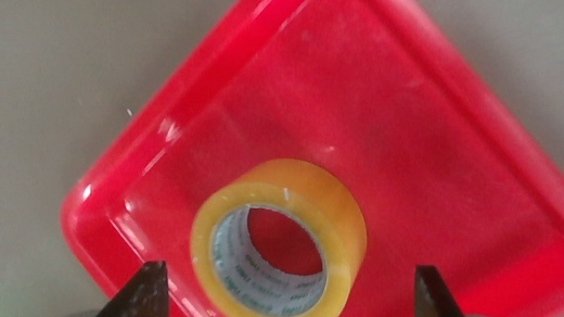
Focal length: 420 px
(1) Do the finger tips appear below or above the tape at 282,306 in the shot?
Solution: In the shot, the finger tips are above the tape at 282,306.
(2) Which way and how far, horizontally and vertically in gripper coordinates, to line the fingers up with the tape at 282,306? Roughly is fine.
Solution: You'd move 0.02 m left and 0.08 m down.
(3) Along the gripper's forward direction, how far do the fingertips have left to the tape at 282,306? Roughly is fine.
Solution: 0.11 m from the fingertips.
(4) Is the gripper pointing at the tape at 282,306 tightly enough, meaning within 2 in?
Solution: No
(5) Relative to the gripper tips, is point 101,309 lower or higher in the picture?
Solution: In the picture, point 101,309 appears lower than the gripper tips.
